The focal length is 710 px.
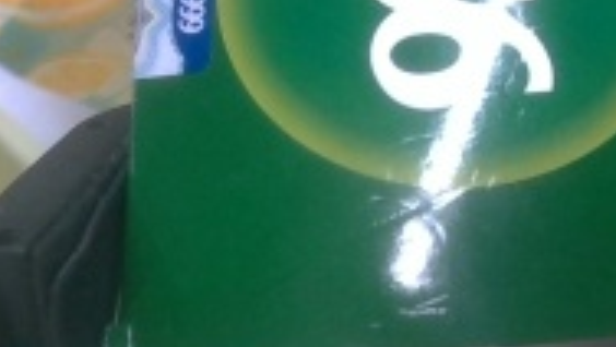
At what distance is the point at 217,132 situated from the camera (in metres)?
0.071

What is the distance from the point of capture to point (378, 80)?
7.1cm

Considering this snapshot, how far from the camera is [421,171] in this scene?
68 millimetres

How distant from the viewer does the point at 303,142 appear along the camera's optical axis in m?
0.070

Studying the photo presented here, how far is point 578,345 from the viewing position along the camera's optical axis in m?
0.065

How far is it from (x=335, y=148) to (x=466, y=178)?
13mm

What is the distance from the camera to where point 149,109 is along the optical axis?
7.3cm

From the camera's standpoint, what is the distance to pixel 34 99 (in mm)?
299

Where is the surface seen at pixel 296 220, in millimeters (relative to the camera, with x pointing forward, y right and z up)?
(68, -1, -4)

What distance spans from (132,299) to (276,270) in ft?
0.045

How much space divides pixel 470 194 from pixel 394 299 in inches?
0.48

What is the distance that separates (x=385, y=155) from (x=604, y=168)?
22mm

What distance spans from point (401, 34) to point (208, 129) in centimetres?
2.2

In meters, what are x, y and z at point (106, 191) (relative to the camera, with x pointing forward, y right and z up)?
(0.071, -0.019, -0.002)

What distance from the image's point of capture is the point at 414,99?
0.070m

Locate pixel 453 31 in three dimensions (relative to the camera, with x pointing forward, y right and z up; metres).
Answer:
(0.071, 0.015, 0.015)

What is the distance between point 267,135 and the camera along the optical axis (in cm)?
7.0
